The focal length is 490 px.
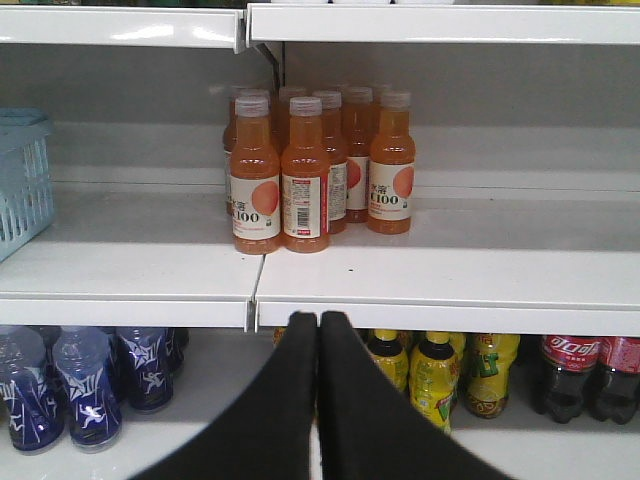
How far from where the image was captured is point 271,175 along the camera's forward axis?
61.5cm

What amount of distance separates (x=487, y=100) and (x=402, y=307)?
42.7cm

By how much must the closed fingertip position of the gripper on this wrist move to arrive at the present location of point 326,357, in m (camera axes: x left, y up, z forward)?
(-0.001, 0.004, -0.025)

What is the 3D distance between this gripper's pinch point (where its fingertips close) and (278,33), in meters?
0.37

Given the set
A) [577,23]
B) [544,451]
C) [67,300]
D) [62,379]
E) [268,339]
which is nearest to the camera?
[577,23]

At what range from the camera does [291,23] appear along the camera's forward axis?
16.88 inches

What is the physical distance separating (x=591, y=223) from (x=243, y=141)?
538mm

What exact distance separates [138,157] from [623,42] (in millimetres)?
706

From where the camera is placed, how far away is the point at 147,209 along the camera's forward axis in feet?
2.59

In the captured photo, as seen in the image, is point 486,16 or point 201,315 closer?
point 486,16

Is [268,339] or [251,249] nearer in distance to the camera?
[251,249]

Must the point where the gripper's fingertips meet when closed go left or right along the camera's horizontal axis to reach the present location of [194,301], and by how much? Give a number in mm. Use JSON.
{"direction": "left", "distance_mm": 138}

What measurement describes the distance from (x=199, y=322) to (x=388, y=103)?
368 mm

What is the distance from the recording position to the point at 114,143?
32.97 inches

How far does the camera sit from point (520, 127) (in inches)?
32.09

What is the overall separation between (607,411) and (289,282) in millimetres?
551

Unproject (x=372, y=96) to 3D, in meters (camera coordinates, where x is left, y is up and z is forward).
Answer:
(-0.077, 0.183, 0.712)

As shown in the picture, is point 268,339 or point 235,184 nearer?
point 235,184

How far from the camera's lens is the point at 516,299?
1.815 feet

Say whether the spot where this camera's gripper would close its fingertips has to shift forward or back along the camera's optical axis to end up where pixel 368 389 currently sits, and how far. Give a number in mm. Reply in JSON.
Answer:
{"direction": "back", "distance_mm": 38}

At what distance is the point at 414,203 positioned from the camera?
833 mm

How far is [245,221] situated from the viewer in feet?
2.08

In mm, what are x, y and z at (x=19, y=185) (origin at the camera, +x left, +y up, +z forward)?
(378, 49, 632)

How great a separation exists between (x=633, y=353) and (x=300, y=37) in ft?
2.12

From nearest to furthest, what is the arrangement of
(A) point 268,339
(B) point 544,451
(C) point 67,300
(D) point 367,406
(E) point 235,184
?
(D) point 367,406 < (C) point 67,300 < (E) point 235,184 < (B) point 544,451 < (A) point 268,339

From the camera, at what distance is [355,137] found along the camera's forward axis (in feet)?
2.32

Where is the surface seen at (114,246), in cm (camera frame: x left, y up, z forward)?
(27.4, -3.0, 66.8)
